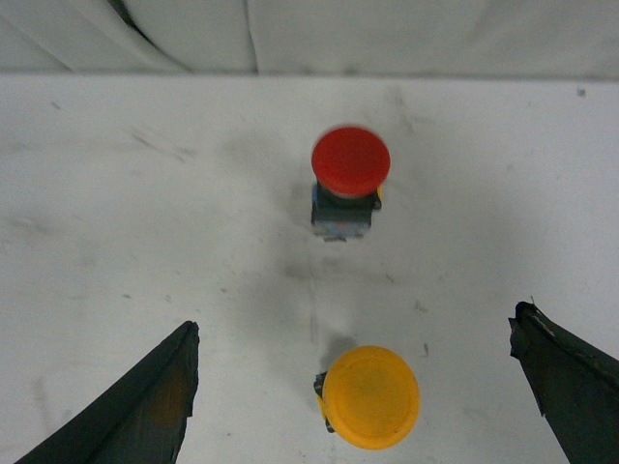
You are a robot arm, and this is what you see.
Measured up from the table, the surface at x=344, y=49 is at 1.4 inches.
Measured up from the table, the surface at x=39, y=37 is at 1.9 inches.
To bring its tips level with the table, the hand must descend 5.3 inches.
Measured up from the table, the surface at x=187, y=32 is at 2.0 inches.
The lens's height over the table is 9.3 inches.
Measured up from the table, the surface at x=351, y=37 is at 1.8 inches.
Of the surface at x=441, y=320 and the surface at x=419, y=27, the surface at x=441, y=320 is lower.
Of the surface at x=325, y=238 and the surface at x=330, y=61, the surface at x=330, y=61 is higher.
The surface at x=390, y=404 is 3.0 inches above the table.
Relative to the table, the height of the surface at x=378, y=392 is 3.0 inches.
